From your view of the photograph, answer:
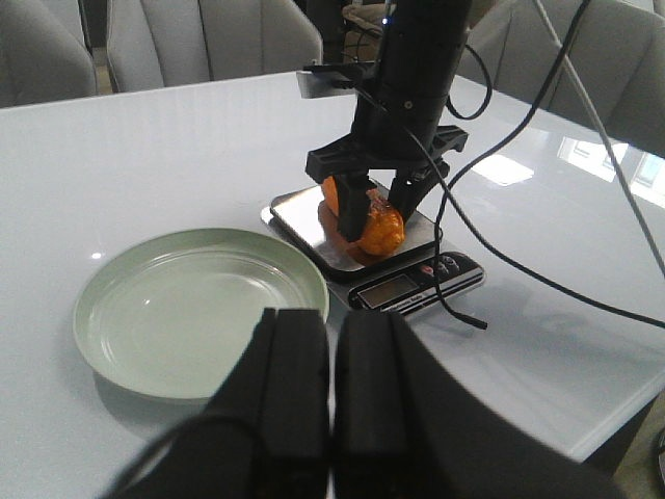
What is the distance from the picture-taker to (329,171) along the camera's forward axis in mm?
388

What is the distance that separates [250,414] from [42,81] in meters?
1.084

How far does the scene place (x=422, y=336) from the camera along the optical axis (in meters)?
0.441

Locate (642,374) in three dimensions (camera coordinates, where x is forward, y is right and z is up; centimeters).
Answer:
(42.9, 25.8, -12.4)

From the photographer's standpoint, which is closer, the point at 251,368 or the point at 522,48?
the point at 251,368

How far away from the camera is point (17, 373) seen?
1.227 feet

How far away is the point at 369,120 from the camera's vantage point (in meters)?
0.396

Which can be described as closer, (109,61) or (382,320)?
(382,320)

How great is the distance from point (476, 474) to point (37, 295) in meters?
0.470

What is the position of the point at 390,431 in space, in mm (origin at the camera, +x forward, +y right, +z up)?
(77, 9, -31)

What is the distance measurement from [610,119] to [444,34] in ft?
2.939

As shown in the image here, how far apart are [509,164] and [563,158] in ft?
0.323

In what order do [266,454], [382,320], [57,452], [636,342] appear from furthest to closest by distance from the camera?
[636,342] → [57,452] → [382,320] → [266,454]

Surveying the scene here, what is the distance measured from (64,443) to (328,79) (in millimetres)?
324

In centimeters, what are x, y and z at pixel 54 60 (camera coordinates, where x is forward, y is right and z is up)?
(95.5, -51.8, 30.7)

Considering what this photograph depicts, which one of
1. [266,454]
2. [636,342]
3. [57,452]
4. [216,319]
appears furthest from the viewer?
[636,342]

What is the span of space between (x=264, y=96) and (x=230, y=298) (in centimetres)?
52.9

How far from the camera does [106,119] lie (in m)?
0.759

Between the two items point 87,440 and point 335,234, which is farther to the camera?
point 335,234

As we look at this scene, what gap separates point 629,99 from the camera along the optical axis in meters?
1.042

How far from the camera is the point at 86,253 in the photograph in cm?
49.8

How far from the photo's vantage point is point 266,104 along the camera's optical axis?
2.820 feet

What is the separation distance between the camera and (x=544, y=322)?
1.542ft
